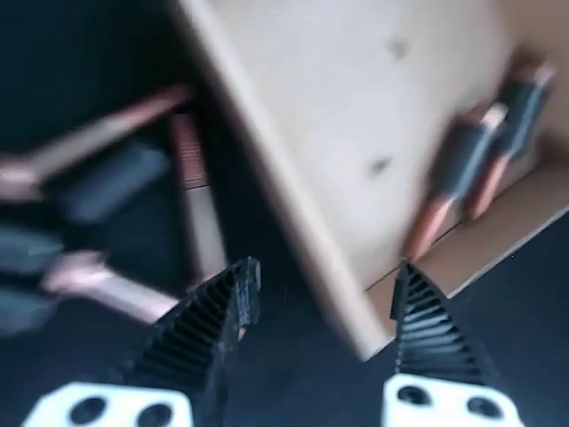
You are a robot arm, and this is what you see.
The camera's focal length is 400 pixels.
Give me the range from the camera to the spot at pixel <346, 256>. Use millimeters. 199
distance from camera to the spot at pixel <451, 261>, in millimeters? 197
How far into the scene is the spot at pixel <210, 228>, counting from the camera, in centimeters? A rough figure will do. 18
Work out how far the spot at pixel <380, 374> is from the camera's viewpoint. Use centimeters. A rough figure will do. 22
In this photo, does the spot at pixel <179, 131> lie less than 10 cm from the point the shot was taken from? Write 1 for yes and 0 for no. 0
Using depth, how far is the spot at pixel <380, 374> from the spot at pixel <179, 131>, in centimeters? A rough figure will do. 16
